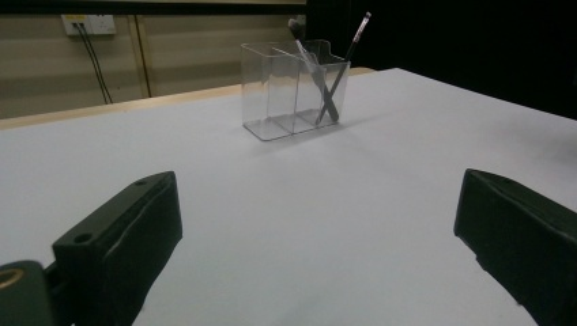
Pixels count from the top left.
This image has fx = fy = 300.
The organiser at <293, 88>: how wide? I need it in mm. Looks like 131 mm.
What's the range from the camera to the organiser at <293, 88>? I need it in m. About 0.338 m.
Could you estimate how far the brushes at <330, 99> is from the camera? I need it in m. That's 0.380 m.
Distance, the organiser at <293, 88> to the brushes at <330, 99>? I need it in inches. Approximately 2.5 in.
